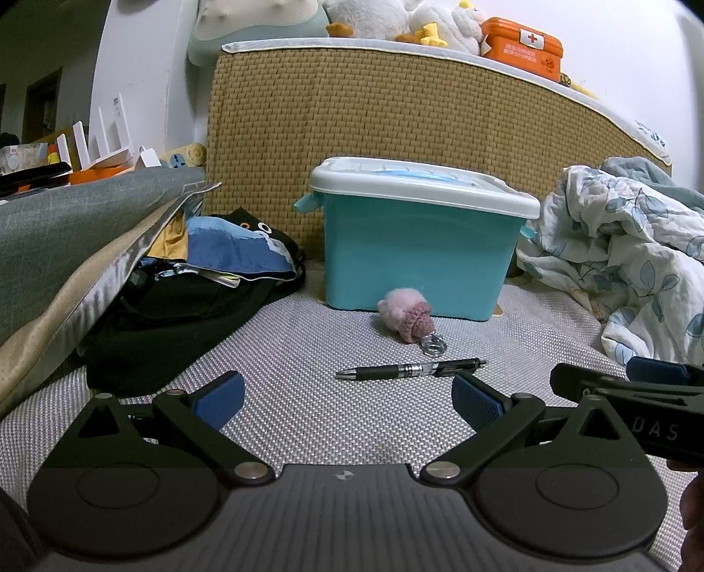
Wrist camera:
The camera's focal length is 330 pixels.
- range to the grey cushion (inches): 9.6
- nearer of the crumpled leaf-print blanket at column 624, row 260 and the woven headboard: crumpled leaf-print blanket
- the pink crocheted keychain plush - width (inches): 1.7
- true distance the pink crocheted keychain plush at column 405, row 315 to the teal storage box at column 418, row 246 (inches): 3.2
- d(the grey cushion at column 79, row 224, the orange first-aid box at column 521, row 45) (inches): 32.8
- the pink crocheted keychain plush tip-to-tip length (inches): 3.3
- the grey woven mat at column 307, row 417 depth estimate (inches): 9.0
